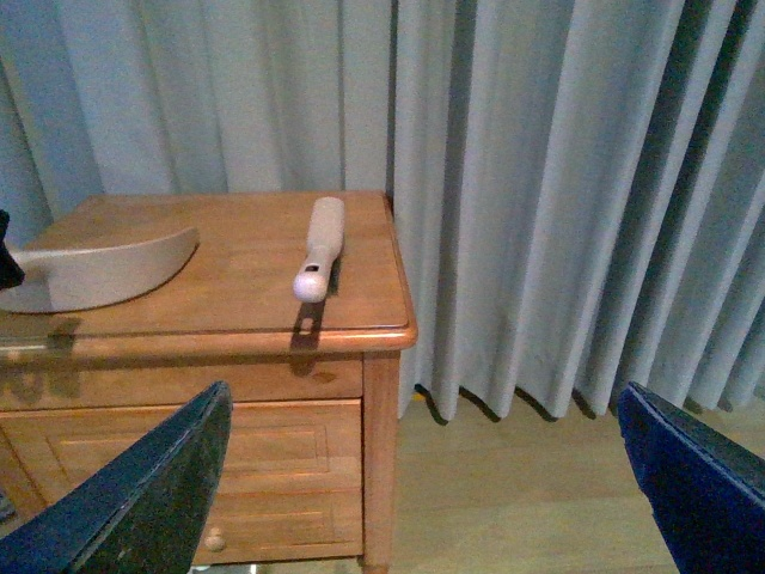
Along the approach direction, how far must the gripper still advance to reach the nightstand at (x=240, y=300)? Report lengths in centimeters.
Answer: Around 35.1 centimeters forward.
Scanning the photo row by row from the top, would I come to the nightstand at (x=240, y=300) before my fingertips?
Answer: Yes.
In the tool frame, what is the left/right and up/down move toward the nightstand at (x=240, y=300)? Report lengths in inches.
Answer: Go 6.2 inches left and 7.4 inches down.
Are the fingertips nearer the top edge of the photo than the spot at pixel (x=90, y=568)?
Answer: Yes.
